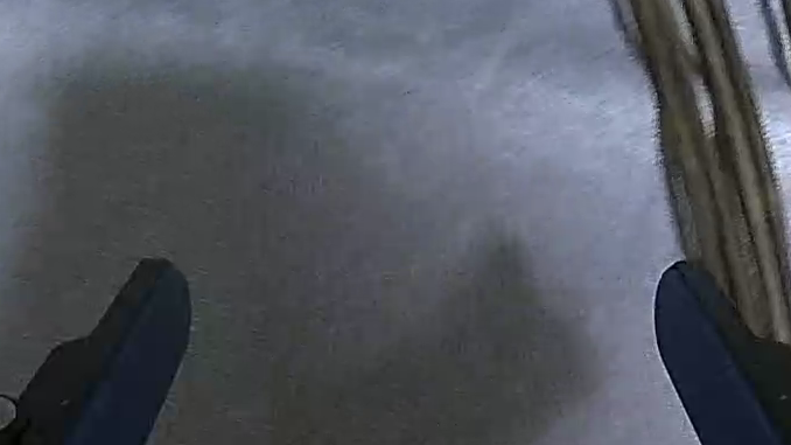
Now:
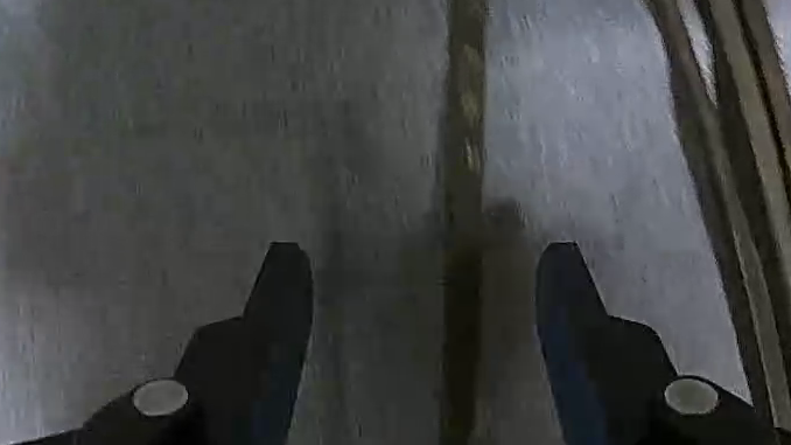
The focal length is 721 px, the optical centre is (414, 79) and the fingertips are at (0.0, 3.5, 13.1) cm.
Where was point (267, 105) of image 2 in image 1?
[314, 94]
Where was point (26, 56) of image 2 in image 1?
[146, 7]
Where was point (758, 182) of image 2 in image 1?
[739, 213]
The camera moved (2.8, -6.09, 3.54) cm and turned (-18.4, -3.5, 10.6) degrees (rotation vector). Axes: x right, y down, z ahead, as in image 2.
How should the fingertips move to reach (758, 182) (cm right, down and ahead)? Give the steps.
Same point in image 1: (739, 213)
Lens distortion: noticeable, but triangulation still works here
Corrected for the turn = (739, 213) rotated by (18.4, 3.5, -10.6) degrees = (794, -88)
Parallax in y = -88 − 182 = -270 px
Pixels from centre = -88 − 79 = -167 px
Depth = (focal length × move down − pixels from centre × move ahead) ÷ parallax = (721 × (-6.09) − (-167) × 3.54) ÷ (-270) = (-4390.89 − (-591.18)) ÷ (-270) = -3799.71 ÷ (-270) = 14.1 cm
Right of the camera ≈ 7.4 cm
Down from the camera ≈ 2.2 cm
Offset = (right, down, depth) − fingertips = (7.4, 2.2, 14.1) − (0.0, 3.5, 13.1) = (7.4, -1.3, 1.0) cm
Is that point where the fingertips would close? no
